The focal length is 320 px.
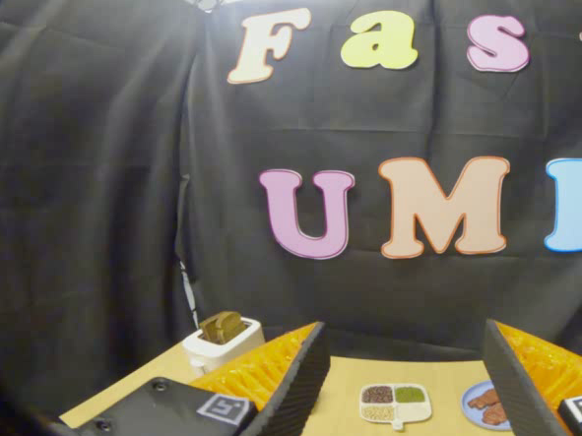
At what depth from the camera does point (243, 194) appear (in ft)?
3.42

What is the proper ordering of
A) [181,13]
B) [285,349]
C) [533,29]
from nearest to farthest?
[285,349], [533,29], [181,13]

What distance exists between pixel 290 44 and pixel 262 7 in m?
0.28

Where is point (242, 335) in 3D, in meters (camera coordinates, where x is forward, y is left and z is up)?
(0.738, 0.139, -0.316)

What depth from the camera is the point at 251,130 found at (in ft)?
3.33

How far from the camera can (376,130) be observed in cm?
83.7

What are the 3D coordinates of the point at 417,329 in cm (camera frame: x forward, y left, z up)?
(86.3, -34.9, -39.0)

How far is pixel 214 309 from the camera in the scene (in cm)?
115.3

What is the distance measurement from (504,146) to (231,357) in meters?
0.91

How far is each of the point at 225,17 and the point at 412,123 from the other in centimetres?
91.2

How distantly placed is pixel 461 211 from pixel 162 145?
1003 mm

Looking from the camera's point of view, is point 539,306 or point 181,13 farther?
point 181,13

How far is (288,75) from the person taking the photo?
3.106ft

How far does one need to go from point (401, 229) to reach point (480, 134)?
37.2 centimetres

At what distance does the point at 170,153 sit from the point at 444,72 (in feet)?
3.10

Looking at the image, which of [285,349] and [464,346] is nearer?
[285,349]

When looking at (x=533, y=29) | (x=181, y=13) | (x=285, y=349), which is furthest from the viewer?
(x=181, y=13)

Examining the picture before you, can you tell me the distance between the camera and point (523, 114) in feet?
2.16

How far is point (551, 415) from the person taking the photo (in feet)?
0.16

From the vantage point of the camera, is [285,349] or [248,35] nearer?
[285,349]

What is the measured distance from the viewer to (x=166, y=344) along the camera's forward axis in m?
1.06

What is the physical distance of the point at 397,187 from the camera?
0.83 meters

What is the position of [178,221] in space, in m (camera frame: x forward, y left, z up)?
(1.124, 0.414, -0.020)
